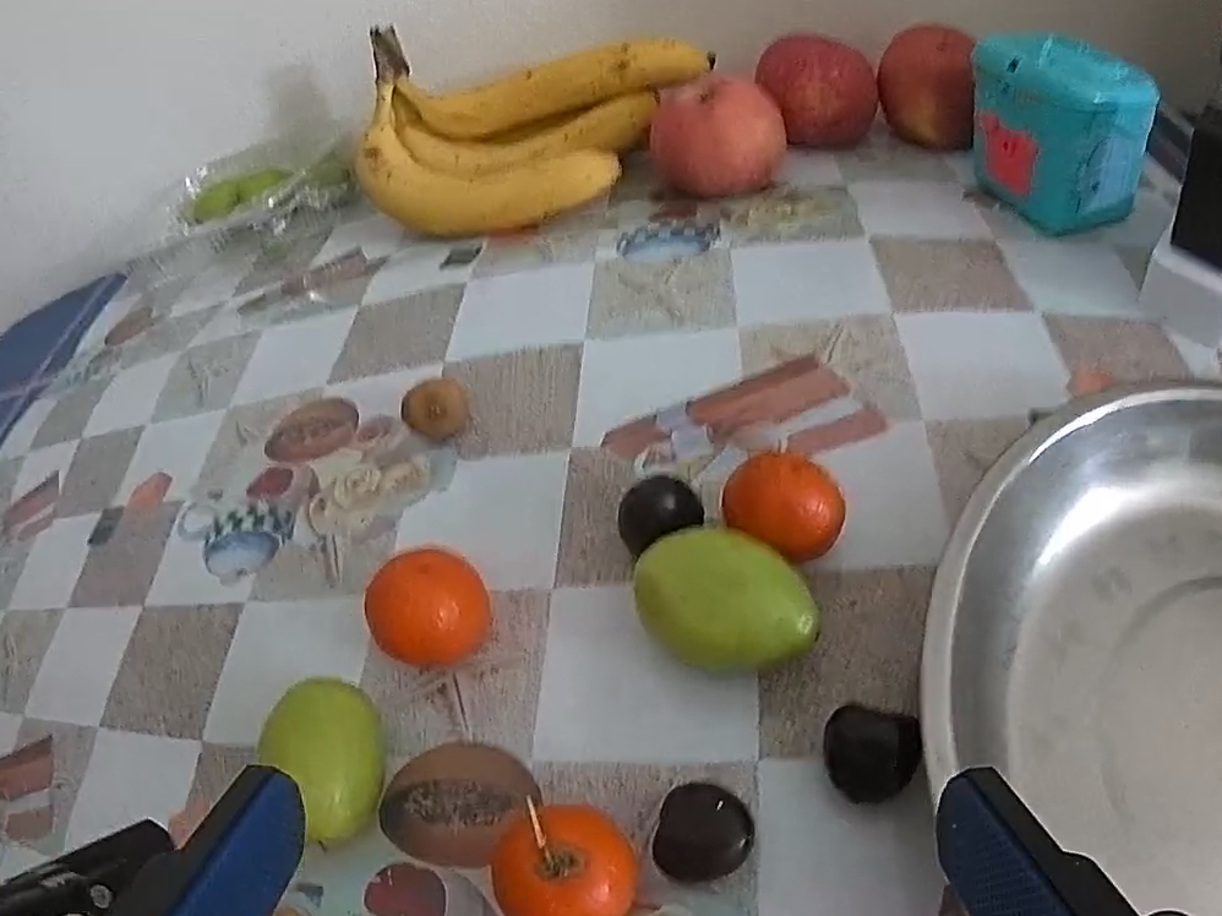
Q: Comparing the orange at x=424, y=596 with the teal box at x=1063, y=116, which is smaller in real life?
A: the orange
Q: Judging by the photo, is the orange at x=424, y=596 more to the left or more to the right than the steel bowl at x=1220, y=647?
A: left
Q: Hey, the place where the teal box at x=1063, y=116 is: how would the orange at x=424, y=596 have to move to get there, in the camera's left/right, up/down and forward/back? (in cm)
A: right: 25.9 centimeters, up: 21.0 centimeters, forward: 2.9 centimeters
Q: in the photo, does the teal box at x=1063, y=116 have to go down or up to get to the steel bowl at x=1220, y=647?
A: down
